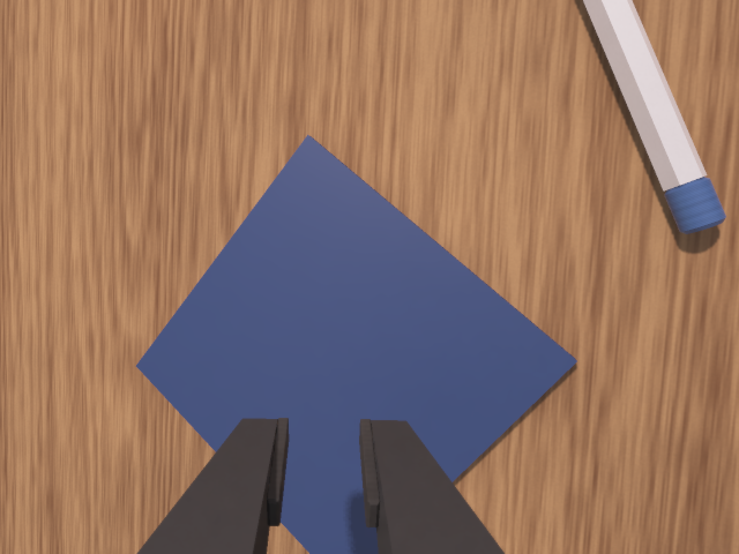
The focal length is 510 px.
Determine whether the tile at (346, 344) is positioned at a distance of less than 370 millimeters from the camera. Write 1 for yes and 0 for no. 1
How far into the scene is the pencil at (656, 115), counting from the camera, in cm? 12.8
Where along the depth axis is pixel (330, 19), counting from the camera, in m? 0.154
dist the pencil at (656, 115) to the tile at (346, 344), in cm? 9.9
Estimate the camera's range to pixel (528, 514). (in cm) 14.8
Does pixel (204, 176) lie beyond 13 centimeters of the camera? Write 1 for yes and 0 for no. 1
